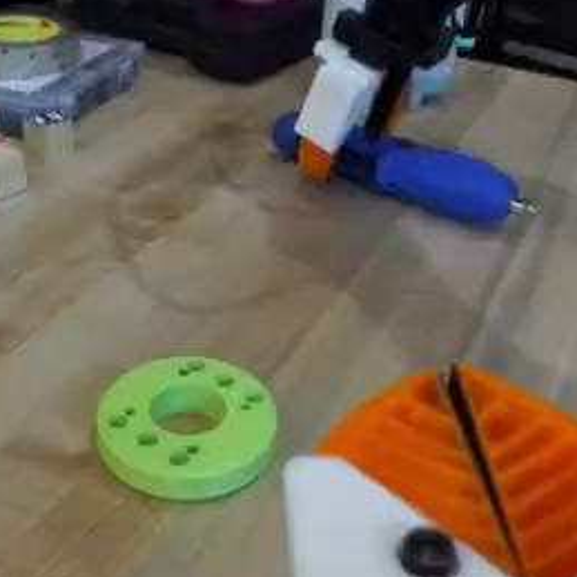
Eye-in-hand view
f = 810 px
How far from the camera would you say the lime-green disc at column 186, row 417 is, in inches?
Around 16.3 inches
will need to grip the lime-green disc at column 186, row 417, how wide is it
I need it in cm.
Around 8.6 centimetres
